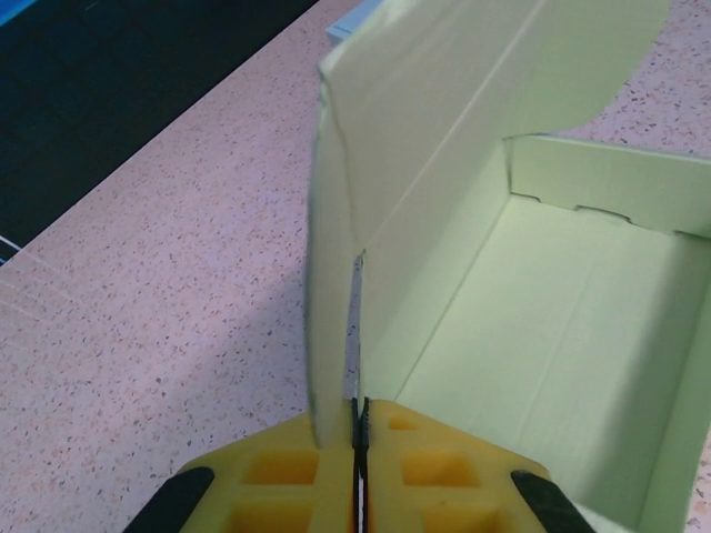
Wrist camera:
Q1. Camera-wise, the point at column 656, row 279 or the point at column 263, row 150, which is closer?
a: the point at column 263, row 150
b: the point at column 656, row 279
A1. b: the point at column 656, row 279

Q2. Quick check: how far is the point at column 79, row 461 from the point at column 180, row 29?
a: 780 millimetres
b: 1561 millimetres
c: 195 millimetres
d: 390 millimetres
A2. d: 390 millimetres

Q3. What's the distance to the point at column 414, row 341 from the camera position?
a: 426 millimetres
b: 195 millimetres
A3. b: 195 millimetres

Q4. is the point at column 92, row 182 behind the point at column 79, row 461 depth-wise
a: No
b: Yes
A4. b: Yes

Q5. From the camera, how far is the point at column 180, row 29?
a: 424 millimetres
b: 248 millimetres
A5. a: 424 millimetres

